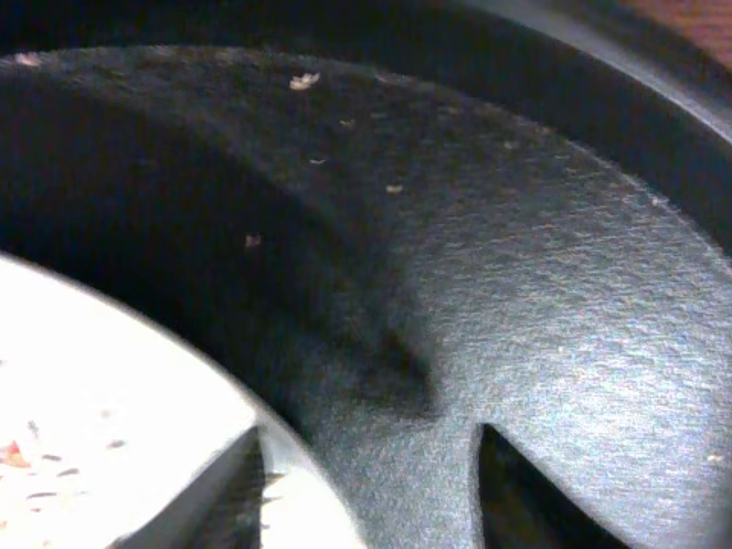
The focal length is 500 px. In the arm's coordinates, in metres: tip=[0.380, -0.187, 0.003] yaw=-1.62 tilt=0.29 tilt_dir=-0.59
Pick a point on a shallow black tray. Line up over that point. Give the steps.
Shallow black tray: pixel (507, 296)
Where the gripper would land: (364, 428)
Offset right in the picture ≈ 0.029 m
Offset up in the picture ≈ 0.028 m
Picture right, in the arm's axes = (cos(yaw), sin(yaw)) = (cos(-1.62), sin(-1.62)) = (-0.049, -0.999)
Picture up, in the arm's axes = (-sin(yaw), cos(yaw)) = (0.999, -0.049)
Move = offset right * picture right + offset up * picture up = 0.029 * (-0.049, -0.999) + 0.028 * (0.999, -0.049) = (0.027, -0.030) m
Goal = tip + move = (0.380, -0.187) + (0.027, -0.030) = (0.407, -0.217) m
Length of the move = sqrt(0.027^2 + (-0.030)^2) = 0.040 m
Lined up before moving (within 0.02 m)? 0.040 >= 0.02, so no
